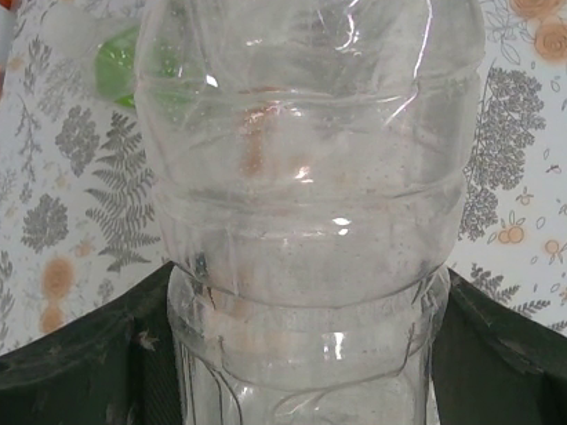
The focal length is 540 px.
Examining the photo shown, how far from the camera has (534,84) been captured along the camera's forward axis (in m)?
0.375

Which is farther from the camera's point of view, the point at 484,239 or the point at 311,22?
the point at 484,239

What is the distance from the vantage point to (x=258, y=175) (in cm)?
11.3

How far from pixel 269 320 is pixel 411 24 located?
68mm

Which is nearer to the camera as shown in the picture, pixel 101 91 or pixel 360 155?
pixel 360 155

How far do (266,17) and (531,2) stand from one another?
1.148ft

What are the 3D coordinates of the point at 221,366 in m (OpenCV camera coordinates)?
(-0.013, 0.032, 0.113)

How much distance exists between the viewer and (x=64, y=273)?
0.529 metres

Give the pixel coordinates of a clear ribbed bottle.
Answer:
(311, 186)

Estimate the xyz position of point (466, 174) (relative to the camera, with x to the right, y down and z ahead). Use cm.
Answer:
(13.3, -2.7, 38.4)

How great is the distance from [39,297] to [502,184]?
0.438 metres

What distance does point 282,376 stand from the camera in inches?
4.37

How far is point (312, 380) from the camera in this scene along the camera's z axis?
0.367ft

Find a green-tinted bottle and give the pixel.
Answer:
(126, 65)

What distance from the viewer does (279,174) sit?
113 millimetres

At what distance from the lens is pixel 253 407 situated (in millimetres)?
113

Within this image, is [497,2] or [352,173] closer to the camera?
[352,173]

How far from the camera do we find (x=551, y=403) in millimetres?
64
